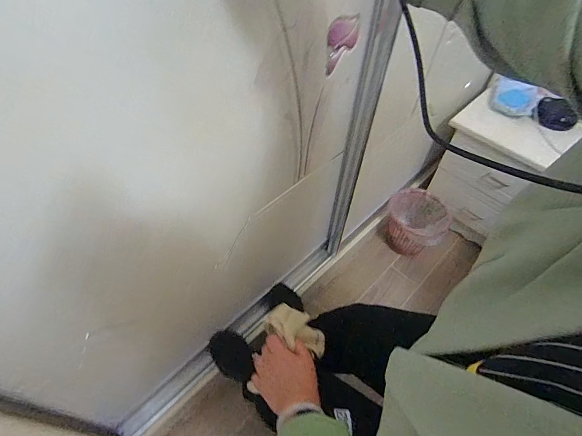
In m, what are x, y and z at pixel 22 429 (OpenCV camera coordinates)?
(-0.387, 0.305, 0.492)

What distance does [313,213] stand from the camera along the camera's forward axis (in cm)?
103.5

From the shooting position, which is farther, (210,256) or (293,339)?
(210,256)

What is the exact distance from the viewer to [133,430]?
2.807ft

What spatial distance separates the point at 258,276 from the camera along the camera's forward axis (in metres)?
1.040

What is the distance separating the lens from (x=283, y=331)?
61.7 centimetres

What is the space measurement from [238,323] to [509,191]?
0.978m

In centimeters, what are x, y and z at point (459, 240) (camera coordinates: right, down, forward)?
(67.8, 9.1, 137.7)

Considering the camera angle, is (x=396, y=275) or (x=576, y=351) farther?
(x=396, y=275)

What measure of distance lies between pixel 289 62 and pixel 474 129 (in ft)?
2.715

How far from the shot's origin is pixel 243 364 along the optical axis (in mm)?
993

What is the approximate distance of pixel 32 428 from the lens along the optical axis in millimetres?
518

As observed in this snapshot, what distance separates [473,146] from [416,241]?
0.368m

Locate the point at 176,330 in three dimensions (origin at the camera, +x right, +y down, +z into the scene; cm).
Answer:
(-30.1, 29.6, 89.7)

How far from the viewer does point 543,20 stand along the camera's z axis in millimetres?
231

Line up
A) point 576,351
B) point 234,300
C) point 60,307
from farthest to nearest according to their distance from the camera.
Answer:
point 234,300
point 60,307
point 576,351

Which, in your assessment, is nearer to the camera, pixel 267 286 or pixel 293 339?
pixel 293 339

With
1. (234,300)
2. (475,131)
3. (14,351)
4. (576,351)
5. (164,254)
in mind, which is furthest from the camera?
(475,131)

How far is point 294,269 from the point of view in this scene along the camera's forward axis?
1107 mm

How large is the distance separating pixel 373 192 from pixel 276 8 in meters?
0.892

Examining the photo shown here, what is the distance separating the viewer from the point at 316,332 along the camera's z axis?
673 mm

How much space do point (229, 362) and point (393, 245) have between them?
0.787m

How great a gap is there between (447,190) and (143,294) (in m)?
1.101
